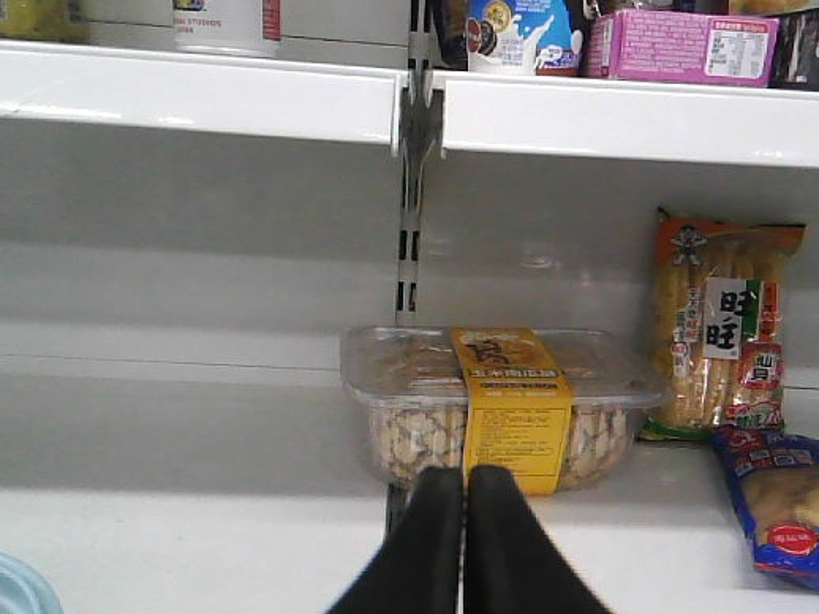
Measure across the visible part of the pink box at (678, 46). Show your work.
True size ≈ 9.5 cm
Endpoints: (590, 42), (772, 52)
Apparent size = √((772 - 590)² + (52 - 42)²) = 182 px
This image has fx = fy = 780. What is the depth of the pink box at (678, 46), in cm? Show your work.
Depth = focal length × true size / apparent size = 780 × 9.5 / 182 = 40.7 cm
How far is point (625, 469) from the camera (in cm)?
63.2
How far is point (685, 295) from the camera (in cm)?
68.1
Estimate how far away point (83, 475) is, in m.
0.576
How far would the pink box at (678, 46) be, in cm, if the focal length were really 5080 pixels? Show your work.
Depth = focal length × true size / apparent size = 5080 × 9.5 / 182 = 265.2 cm
